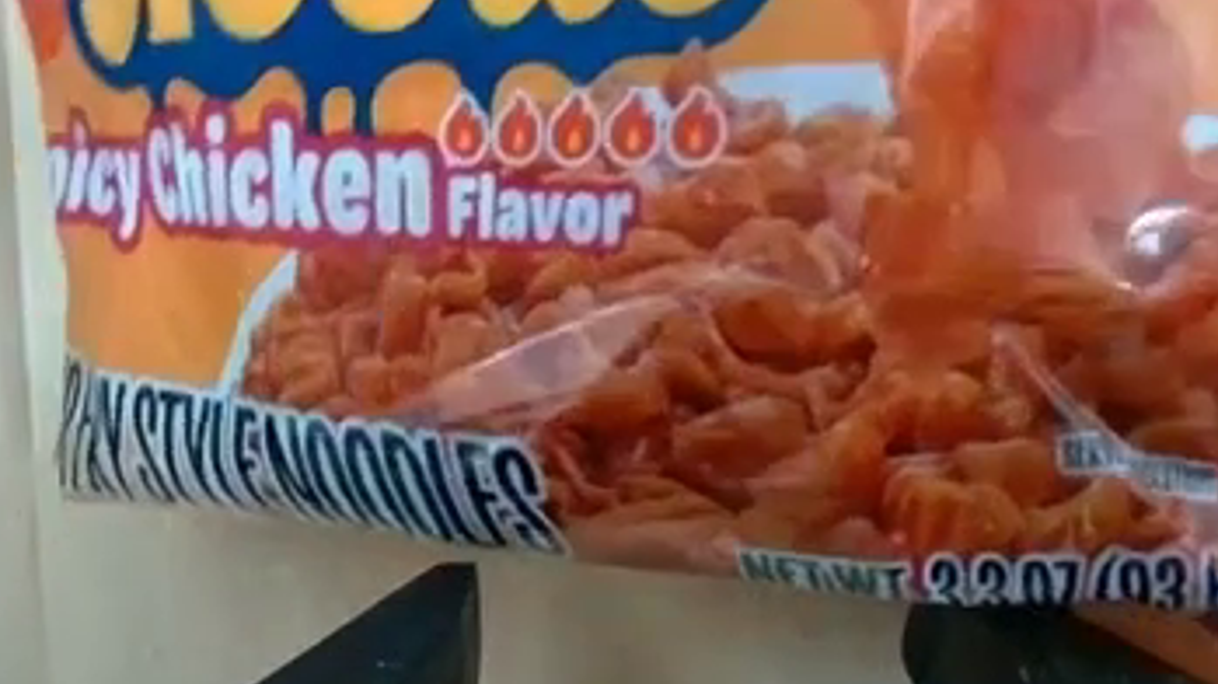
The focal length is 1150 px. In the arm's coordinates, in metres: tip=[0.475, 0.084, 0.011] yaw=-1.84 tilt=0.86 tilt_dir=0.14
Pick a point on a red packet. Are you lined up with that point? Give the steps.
Red packet: pixel (731, 193)
Going straight down, the gripper lands at: (730, 627)
Offset right in the picture ≈ 0.015 m
Offset up in the picture ≈ 0.020 m
Picture right, in the arm's axes = (cos(yaw), sin(yaw)) = (cos(-1.84), sin(-1.84)) = (-0.266, -0.964)
Picture up, in the arm's axes = (-sin(yaw), cos(yaw)) = (0.964, -0.266)
Move = offset right × picture right + offset up × picture up = 0.015 × (-0.266, -0.964) + 0.020 × (0.964, -0.266) = (0.015, -0.020) m
Goal = tip + move = (0.475, 0.084) + (0.015, -0.020) = (0.490, 0.064) m
Distance to move = √(0.015² + (-0.020)²) = 0.025 m
Lined up (within 0.02 m)? 0.025 ≥ 0.02, so no
